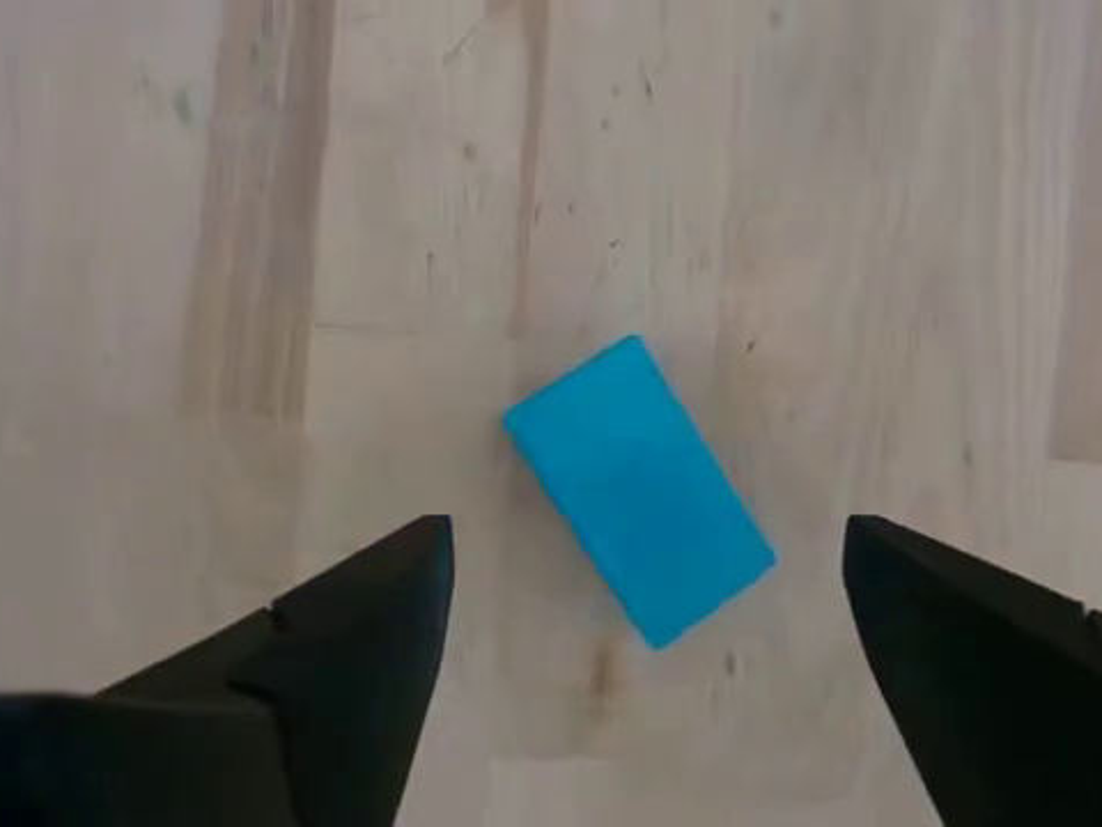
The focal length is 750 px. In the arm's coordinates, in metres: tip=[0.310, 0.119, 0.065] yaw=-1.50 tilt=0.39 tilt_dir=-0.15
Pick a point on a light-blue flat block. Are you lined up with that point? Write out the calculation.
Light-blue flat block: pixel (639, 488)
Going straight down, the gripper lands at: (606, 508)
Offset right in the image ≈ 0.007 m
Offset up in the image ≈ 0.003 m
Image right, in the arm's axes = (cos(yaw), sin(yaw)) = (cos(-1.50), sin(-1.50)) = (0.071, -0.997)
Image up, in the arm's axes = (-sin(yaw), cos(yaw)) = (0.997, 0.071)
Move = offset right · image right + offset up · image up = 0.007 · (0.071, -0.997) + 0.003 · (0.997, 0.071) = (0.003, -0.007) m
Goal = tip + move = (0.310, 0.119) + (0.003, -0.007) = (0.313, 0.112) m
Distance to move = √(0.003² + (-0.007)²) = 0.008 m
Lined up (within 0.02 m)? 0.008 < 0.02, so yes
